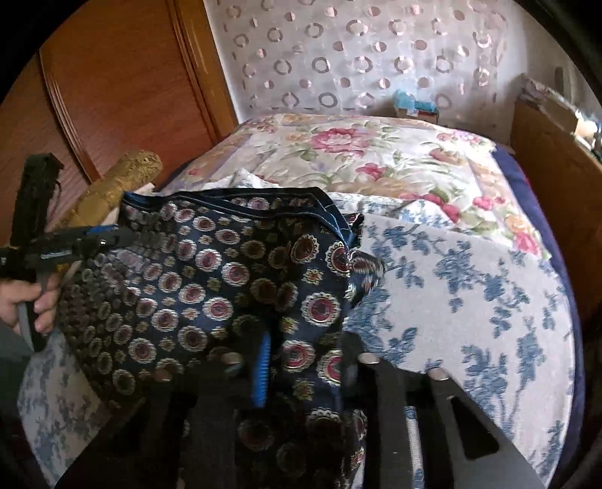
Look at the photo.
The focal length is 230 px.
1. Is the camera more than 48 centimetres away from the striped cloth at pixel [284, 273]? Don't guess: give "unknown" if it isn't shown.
unknown
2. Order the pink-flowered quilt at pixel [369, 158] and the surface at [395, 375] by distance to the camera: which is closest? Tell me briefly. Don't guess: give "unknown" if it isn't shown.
The closer one is the surface at [395, 375].
